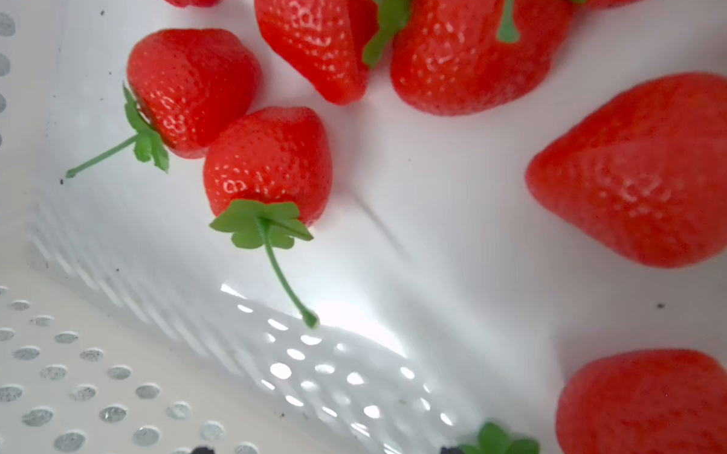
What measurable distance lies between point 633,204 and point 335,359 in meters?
0.103

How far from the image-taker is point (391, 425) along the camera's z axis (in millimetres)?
147

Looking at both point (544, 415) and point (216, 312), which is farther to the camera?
point (216, 312)

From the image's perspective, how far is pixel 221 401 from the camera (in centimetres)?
15.7

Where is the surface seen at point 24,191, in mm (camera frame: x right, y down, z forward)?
(-160, -16, 181)

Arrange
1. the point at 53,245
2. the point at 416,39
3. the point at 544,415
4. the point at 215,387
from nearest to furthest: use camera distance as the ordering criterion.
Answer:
the point at 416,39 → the point at 544,415 → the point at 215,387 → the point at 53,245

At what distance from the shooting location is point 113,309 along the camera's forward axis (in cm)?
17.7

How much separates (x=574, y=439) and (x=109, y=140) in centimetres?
19.5

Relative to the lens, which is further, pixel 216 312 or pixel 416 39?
pixel 216 312

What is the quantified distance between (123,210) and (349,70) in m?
0.119

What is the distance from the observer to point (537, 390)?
13.3 centimetres

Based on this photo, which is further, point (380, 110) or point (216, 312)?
point (216, 312)

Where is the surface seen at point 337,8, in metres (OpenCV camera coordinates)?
(-0.007, -0.054, 0.109)

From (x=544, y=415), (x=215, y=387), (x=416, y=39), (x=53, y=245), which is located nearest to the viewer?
(x=416, y=39)

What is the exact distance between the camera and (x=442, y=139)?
0.133m

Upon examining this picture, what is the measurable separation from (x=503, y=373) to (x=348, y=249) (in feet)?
0.209

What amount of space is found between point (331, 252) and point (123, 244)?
9.7 cm

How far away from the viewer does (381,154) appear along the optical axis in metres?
0.138

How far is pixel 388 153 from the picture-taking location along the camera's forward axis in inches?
5.42

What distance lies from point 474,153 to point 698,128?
0.053 metres

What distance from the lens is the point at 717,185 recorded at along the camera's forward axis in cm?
9.4

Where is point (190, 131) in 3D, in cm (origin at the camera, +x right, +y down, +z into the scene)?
(-5.7, -2.9, 12.9)

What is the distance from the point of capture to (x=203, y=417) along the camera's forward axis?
146mm
